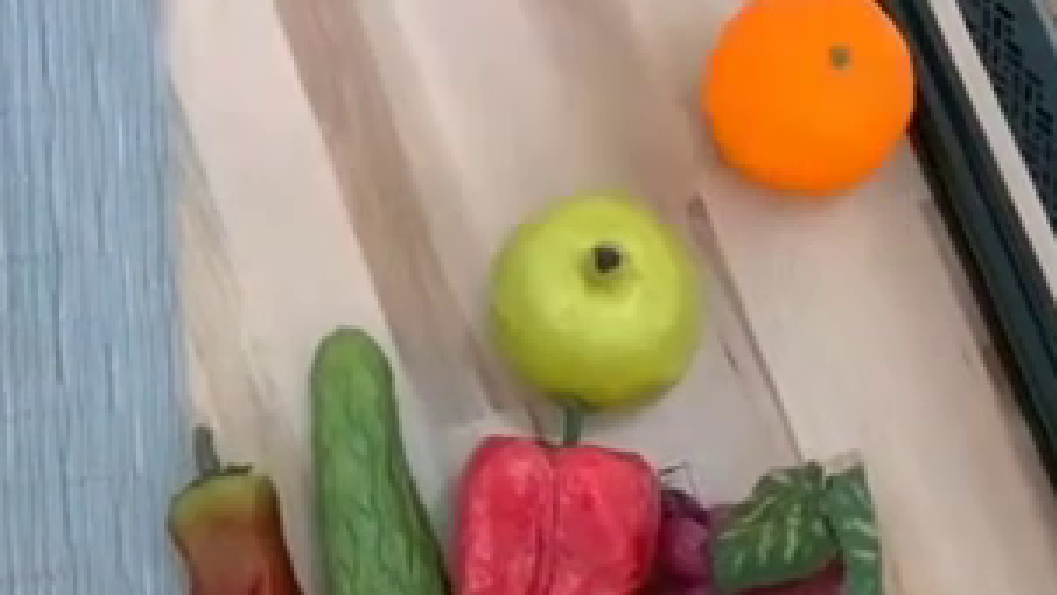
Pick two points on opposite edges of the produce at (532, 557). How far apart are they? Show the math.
Real size ≈ 6.4 cm
Opposite edges: (452, 547), (649, 573)
Size in pixels = √((649 − 452)² + (573 − 547)²) = 199 px
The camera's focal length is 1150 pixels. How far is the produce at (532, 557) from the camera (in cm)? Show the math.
Depth = focal length × real size / size in pixels = 1150 × 6.4 / 199 = 37.0 cm
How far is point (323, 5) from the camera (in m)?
0.44
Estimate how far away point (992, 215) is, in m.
0.46
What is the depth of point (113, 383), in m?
0.40
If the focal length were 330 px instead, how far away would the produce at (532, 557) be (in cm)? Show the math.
Depth = focal length × real size / size in pixels = 330 × 6.4 / 199 = 10.6 cm
